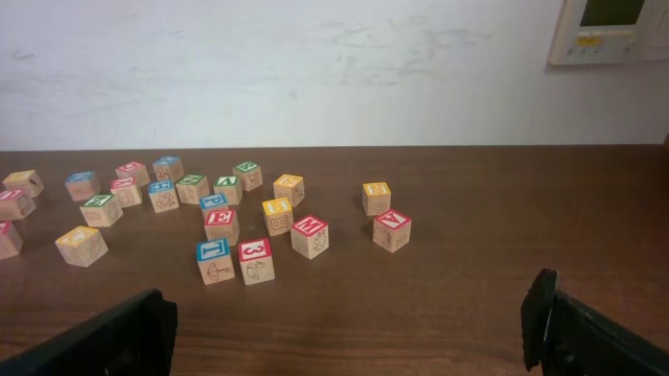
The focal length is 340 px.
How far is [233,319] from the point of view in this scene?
0.298 m

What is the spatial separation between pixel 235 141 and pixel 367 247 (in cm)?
36.7

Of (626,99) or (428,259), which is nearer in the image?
(428,259)

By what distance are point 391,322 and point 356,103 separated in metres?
0.396

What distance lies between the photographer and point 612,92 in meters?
0.568

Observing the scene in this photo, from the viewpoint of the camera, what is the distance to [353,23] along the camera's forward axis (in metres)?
0.524

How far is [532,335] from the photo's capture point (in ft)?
0.289

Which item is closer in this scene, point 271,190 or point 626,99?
point 271,190

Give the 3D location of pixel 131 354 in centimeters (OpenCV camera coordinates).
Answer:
(-4.7, 3.9, 7.8)

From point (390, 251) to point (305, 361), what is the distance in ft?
0.499

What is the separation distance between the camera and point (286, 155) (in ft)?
1.976

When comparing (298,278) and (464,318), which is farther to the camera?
(298,278)

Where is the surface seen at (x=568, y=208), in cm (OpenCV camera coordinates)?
(30.6, 2.8, 43.5)

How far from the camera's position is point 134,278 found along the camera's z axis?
346mm

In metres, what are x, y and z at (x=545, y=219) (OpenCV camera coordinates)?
(0.263, 0.040, 0.414)

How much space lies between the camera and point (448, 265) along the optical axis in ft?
1.143

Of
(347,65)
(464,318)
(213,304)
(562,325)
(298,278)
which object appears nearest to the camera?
(562,325)

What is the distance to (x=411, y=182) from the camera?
0.503m

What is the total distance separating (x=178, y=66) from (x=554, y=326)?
621 mm

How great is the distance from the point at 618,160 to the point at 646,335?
1.269 ft

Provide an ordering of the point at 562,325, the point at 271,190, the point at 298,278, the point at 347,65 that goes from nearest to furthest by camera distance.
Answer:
the point at 562,325, the point at 298,278, the point at 271,190, the point at 347,65

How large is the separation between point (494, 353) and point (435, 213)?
0.642 feet

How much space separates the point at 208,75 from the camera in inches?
22.48
